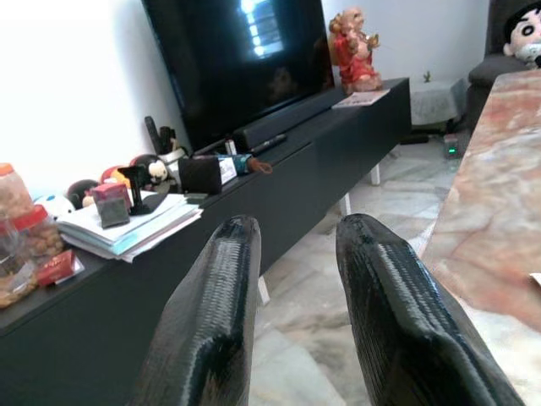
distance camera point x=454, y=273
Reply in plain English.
About 25.2 cm from the camera.
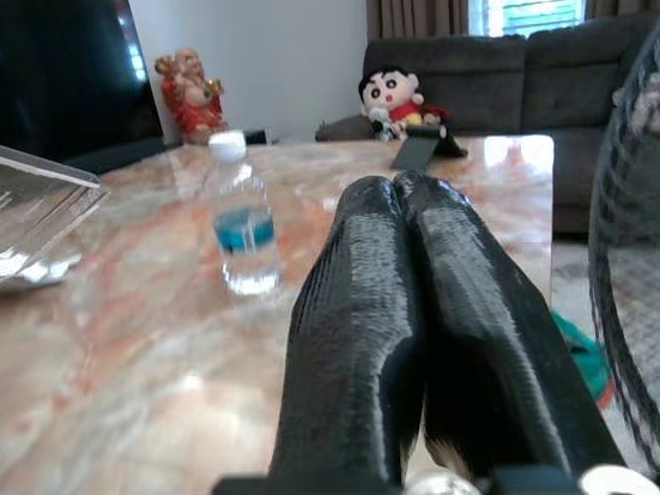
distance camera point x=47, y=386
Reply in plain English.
About 34.4 cm from the camera.
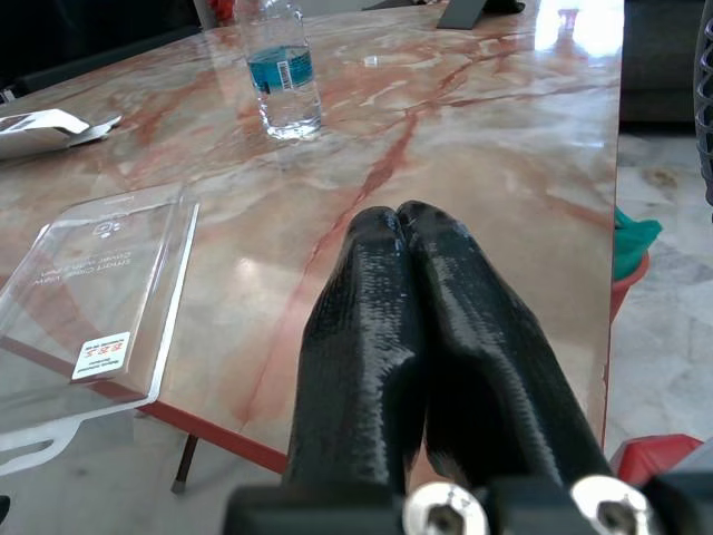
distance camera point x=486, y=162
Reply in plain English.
About 29.6 cm from the camera.
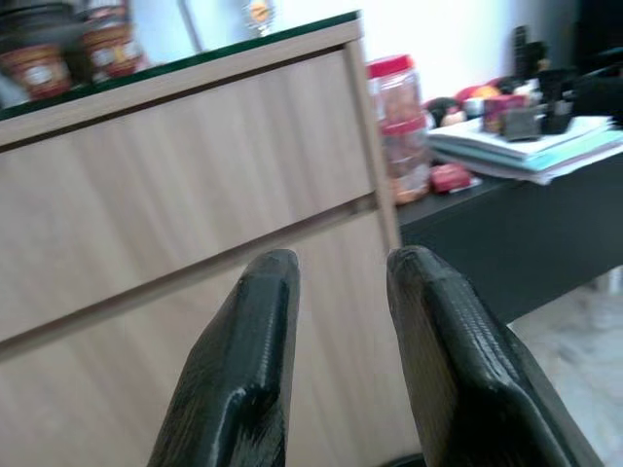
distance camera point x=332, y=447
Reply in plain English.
About 55.5 cm from the camera.
